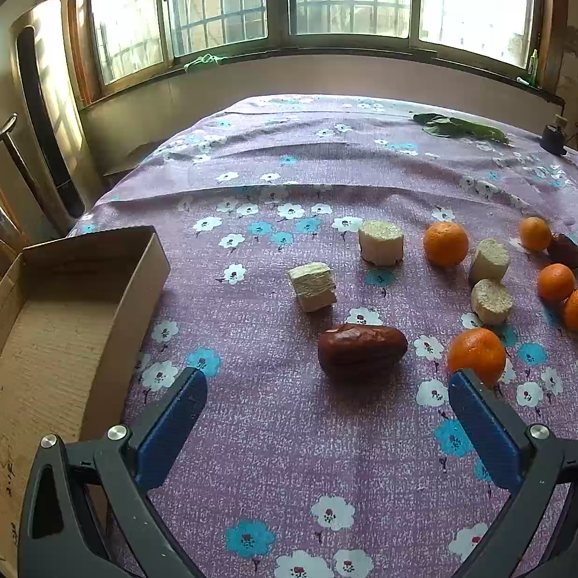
<question>Is the pale cut block located at column 313, row 286's width under 11 mm?</question>
<answer>No.</answer>
<question>Tell me the distance from the viewpoint to the desk located at column 376, row 461. [mm] Reply in plain English.</question>
<answer>Roughly 121 mm from the viewpoint.</answer>
<question>If I drew a straight line from the tangerine located at column 476, row 355 to the pale cut block located at column 313, row 286, how long would it be (mm)? Reply in plain English.</question>
<answer>It's about 99 mm.</answer>
